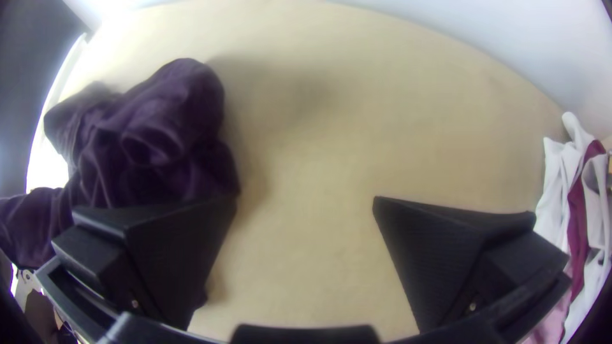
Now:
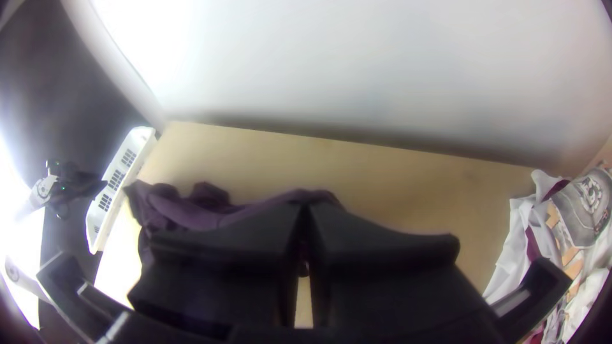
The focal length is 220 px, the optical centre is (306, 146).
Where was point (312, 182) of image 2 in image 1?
[226, 50]
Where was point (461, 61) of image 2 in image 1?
out of view
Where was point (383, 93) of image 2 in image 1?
out of view
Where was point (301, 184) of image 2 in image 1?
[209, 54]
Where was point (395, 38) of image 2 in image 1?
out of view
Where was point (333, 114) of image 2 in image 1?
out of view
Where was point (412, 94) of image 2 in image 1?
out of view
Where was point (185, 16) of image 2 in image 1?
out of view
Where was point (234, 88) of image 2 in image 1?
out of view
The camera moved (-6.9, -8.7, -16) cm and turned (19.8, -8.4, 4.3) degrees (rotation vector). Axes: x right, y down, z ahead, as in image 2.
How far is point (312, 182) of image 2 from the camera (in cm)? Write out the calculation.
Match in image 1: (226, 50)
Lens distortion: too large to triangulate
Depth by eye ≈ 40.3 cm
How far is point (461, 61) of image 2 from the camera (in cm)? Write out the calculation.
Match in image 1: out of view, so can't triangulate
Depth by eye ≈ 29.7 cm
